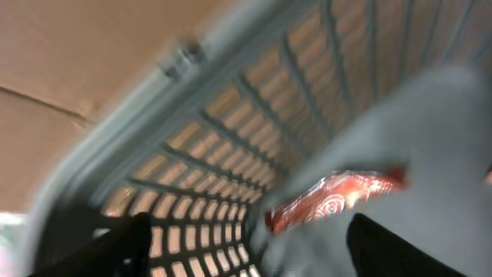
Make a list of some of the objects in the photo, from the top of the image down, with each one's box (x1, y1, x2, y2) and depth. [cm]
- gray plastic basket: [21, 0, 492, 276], 19.2 cm
- red candy wrapper: [265, 168, 404, 235], 30.3 cm

